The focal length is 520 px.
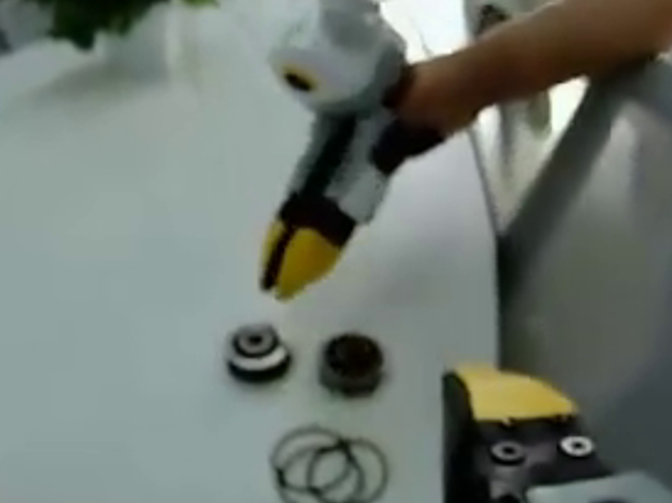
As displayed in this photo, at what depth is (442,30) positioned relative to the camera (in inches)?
41.30

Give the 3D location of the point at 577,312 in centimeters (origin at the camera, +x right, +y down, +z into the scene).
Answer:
(16.1, 4.7, 31.9)

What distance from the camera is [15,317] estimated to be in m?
0.355

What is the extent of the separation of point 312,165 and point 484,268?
0.166 m

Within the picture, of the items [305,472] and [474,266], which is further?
[474,266]

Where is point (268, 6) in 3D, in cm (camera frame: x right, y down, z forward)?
(-17.5, -70.4, 138.4)

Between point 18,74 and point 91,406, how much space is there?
0.957 m

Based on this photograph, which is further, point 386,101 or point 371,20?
point 386,101

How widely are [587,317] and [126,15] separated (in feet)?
2.693

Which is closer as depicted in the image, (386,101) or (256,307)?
(386,101)

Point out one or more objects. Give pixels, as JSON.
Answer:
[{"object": "rings", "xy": [327, 467]}]

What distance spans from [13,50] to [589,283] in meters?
1.510

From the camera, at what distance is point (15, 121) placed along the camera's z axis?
0.707 metres

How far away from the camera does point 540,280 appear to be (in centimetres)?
37.9

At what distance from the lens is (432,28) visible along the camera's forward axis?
42.12 inches

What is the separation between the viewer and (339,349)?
325mm

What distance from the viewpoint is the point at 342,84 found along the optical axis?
1.005ft

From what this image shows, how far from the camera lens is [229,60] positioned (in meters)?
0.918
